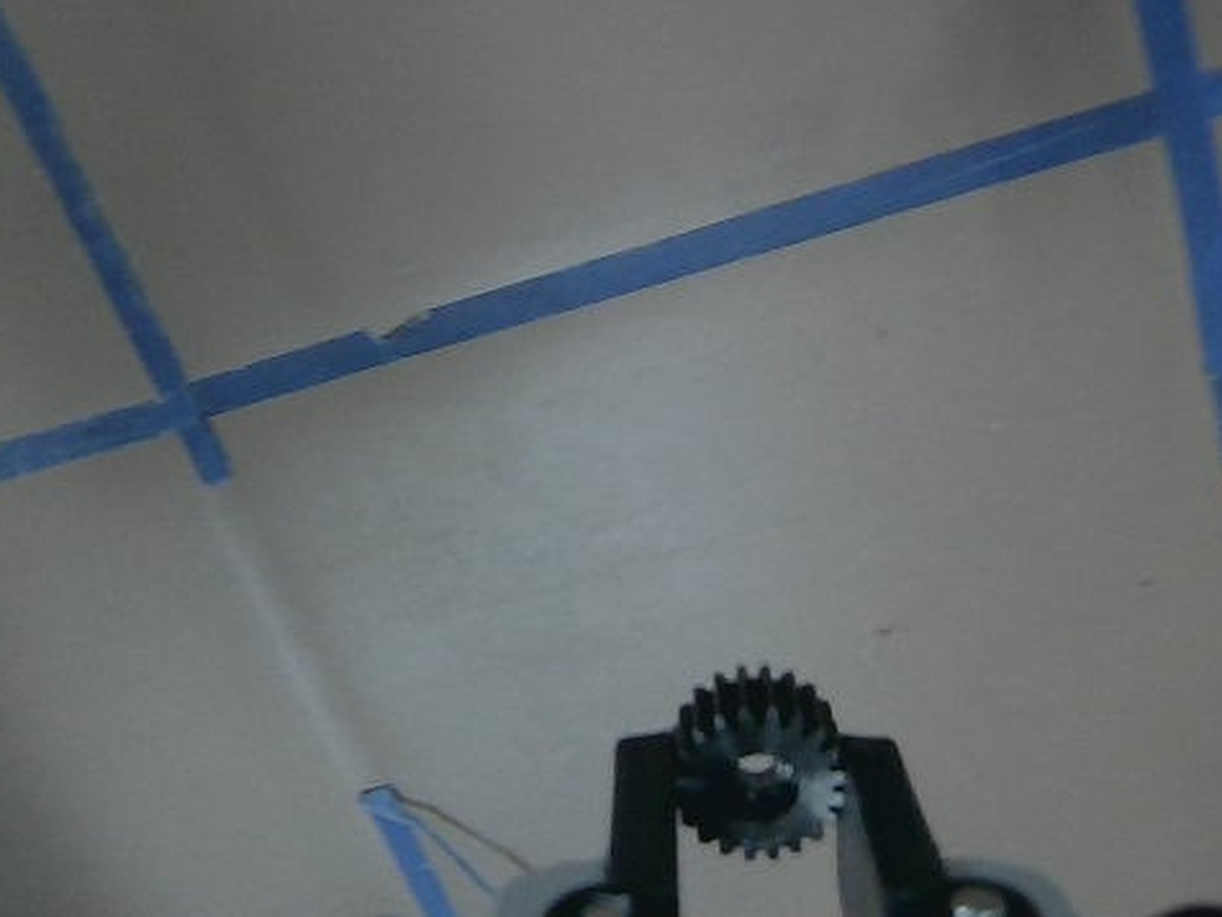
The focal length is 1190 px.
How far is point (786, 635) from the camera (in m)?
0.310
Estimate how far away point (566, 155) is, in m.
0.270
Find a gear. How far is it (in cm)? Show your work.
Pixel: (761, 782)
Edge pixels: (756, 676), (763, 850)
Apparent span = √((763 − 756)² + (850 − 676)²) = 174 px
Actual span ≈ 2.1 cm
Depth = focal length × actual span / apparent span = 1190 × 2.1 / 174 = 14.4 cm
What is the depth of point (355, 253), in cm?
28.4
